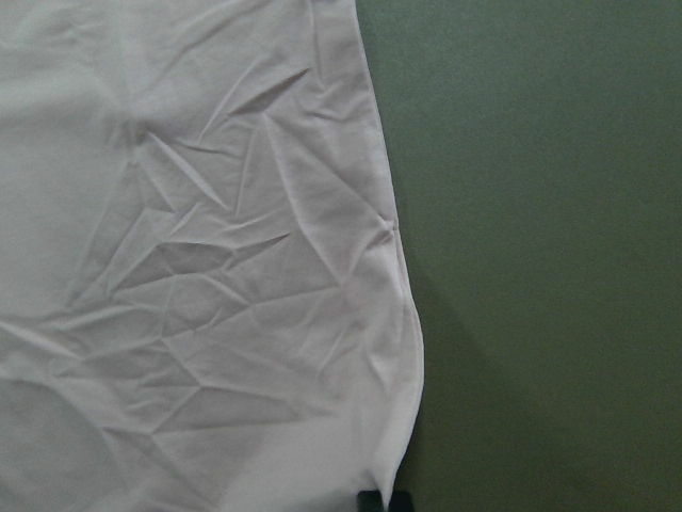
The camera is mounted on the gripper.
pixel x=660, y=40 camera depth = 0.205 m
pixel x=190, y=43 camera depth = 0.232 m
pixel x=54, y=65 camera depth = 0.239 m
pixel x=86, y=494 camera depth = 0.224 m
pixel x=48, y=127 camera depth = 0.238 m
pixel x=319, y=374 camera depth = 0.213 m
